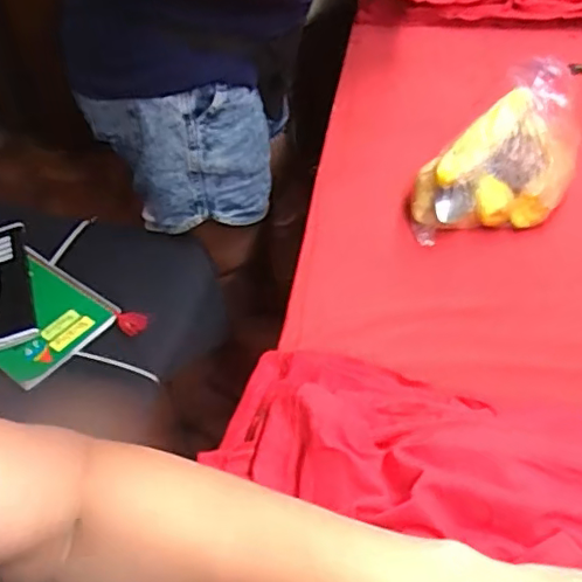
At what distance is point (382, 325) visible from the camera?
57.4 cm

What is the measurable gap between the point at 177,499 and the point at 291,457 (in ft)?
0.418

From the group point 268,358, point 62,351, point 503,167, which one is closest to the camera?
point 268,358

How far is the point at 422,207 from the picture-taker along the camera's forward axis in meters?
0.639

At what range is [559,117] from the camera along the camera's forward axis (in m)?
0.636

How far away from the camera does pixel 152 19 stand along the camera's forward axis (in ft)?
2.478

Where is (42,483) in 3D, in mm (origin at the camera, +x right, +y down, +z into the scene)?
(-112, 86, 291)

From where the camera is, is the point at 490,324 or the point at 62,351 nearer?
the point at 490,324

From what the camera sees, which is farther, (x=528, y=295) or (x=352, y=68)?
(x=352, y=68)

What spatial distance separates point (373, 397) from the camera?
1.591 feet

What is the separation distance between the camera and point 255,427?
46.6cm

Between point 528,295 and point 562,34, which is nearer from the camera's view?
point 528,295

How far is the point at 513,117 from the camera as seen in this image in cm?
62.9

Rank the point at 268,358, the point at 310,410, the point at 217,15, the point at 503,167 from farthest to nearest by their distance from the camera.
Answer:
the point at 217,15
the point at 503,167
the point at 268,358
the point at 310,410

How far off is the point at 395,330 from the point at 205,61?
428 mm

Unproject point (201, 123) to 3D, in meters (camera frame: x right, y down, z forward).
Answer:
(-0.109, -0.205, 0.804)

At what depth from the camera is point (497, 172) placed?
623 millimetres

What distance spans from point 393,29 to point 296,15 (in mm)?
196

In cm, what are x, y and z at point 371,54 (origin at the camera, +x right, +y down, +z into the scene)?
(10.9, -32.2, 90.3)

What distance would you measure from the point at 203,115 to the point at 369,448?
1.664 ft

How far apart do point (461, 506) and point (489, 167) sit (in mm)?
355

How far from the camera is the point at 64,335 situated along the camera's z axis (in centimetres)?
80.1

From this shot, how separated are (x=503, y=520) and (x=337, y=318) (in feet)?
0.796
